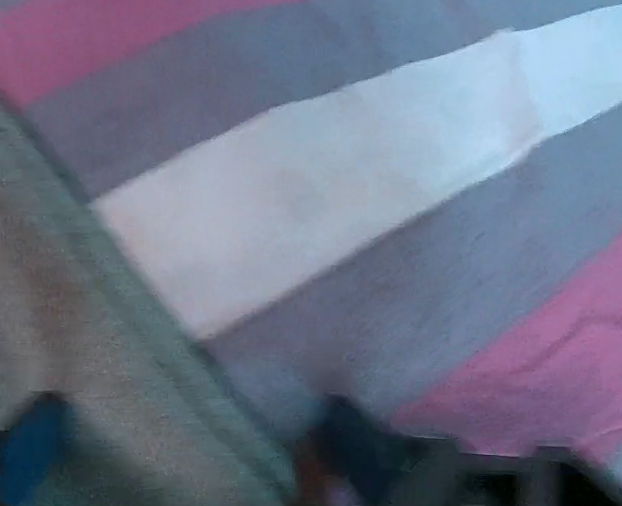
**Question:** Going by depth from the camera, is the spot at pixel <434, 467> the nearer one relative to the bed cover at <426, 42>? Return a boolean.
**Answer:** True

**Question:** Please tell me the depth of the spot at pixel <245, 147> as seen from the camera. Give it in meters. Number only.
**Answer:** 0.14

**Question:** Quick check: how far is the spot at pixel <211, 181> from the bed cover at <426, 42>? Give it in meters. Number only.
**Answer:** 0.09

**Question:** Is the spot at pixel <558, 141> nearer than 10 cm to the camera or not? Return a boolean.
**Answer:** False

